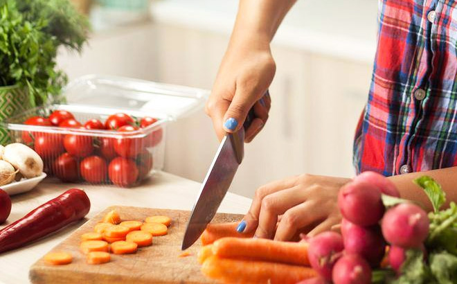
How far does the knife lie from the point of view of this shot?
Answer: 1.50 meters
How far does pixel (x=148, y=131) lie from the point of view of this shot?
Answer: 1.77 meters
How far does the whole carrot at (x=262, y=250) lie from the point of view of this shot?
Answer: 1.32 meters
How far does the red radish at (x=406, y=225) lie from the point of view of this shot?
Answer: 1.11 meters
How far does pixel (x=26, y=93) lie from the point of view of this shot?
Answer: 1.84 meters
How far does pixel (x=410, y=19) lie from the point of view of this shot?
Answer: 1.63 meters
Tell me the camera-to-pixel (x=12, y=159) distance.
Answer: 1.68 meters
